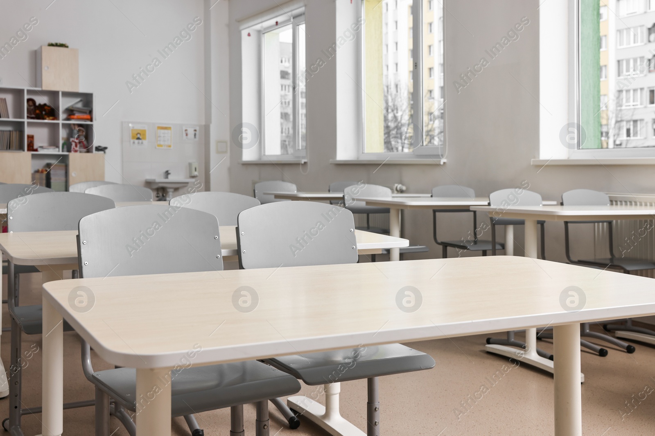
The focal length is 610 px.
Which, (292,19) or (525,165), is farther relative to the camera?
(292,19)

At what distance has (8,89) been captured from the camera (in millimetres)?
7090

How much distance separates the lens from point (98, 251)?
153 cm

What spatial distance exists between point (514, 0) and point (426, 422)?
11.6 ft

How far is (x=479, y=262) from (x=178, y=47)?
753cm

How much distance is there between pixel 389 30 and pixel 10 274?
4.83 m

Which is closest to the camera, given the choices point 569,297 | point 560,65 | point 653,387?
point 569,297

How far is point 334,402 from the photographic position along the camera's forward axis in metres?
2.14

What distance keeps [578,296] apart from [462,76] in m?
4.24

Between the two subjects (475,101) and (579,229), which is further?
(475,101)

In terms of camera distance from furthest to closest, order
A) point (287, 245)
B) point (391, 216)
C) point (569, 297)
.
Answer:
point (391, 216), point (287, 245), point (569, 297)

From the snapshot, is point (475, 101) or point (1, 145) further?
point (1, 145)

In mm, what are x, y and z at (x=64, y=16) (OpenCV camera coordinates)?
(-3192, -2454, 7457)

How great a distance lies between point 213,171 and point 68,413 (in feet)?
20.7

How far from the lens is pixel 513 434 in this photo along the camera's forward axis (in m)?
2.08

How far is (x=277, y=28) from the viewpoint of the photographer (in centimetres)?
786

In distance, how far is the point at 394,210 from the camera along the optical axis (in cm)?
376

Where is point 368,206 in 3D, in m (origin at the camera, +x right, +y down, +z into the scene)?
(0.33, -0.09, 4.94)

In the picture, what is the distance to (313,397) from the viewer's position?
2.42m

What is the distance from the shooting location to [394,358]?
1563 millimetres

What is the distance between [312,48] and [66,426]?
554 cm

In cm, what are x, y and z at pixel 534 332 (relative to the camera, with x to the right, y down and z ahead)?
(100, 55, 295)

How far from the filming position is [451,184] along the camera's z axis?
5.23 m
